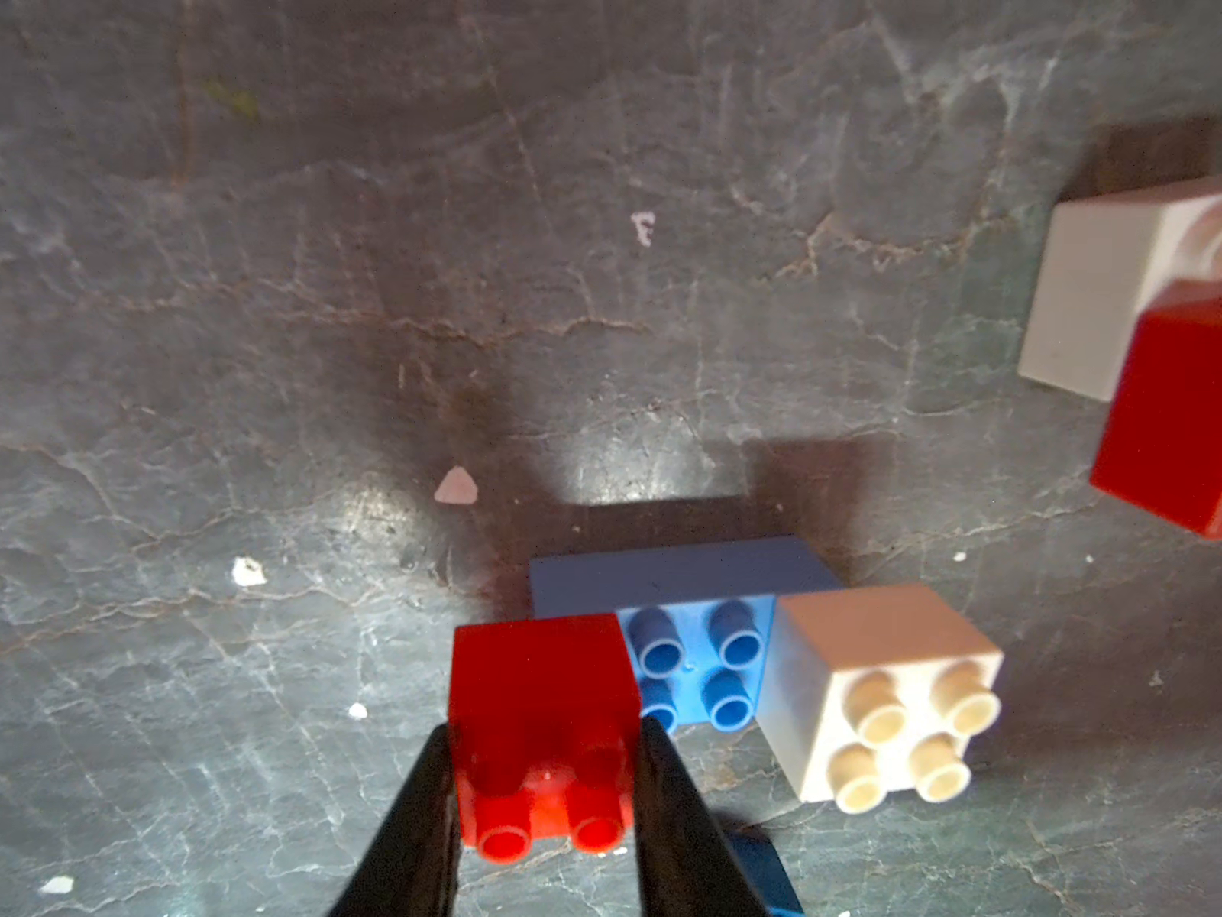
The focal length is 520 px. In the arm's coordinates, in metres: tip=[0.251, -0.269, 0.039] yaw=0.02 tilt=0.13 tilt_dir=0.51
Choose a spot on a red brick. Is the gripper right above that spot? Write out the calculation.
Red brick: at (544, 682)
Going straight down, the gripper lands at: (546, 749)
Error right in the image ~ -0.001 m
Error up in the image ~ 0.017 m
Image right, in the arm's axes = (cos(yaw), sin(yaw)) = (cos(0.02), sin(0.02)) = (1.000, 0.020)
Image up, in the arm's axes = (-sin(yaw), cos(yaw)) = (-0.020, 1.000)
Move = error right * image right + error up * image up = -0.001 * (1.000, 0.020) + 0.017 * (-0.020, 1.000) = (-0.001, 0.017) m
Target = tip + move = (0.251, -0.269) + (-0.001, 0.017) = (0.250, -0.252) m
Length of the move = sqrt((-0.001)**2 + 0.017**2) = 0.017 m
Lined up (within 0.02 m)? 0.017 < 0.02, so yes
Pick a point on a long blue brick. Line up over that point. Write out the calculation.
Long blue brick: at (689, 659)
Going straight down, the gripper lands at: (546, 749)
Error right in the image ~ 0.031 m
Error up in the image ~ 0.006 m
Image right, in the arm's axes = (cos(yaw), sin(yaw)) = (cos(0.02), sin(0.02)) = (1.000, 0.020)
Image up, in the arm's axes = (-sin(yaw), cos(yaw)) = (-0.020, 1.000)
Move = error right * image right + error up * image up = 0.031 * (1.000, 0.020) + 0.006 * (-0.020, 1.000) = (0.031, 0.007) m
Target = tip + move = (0.251, -0.269) + (0.031, 0.007) = (0.282, -0.262) m
Length of the move = sqrt(0.031**2 + 0.007**2) = 0.032 m
Lined up already (within 0.02 m)? 0.032 >= 0.02, so no
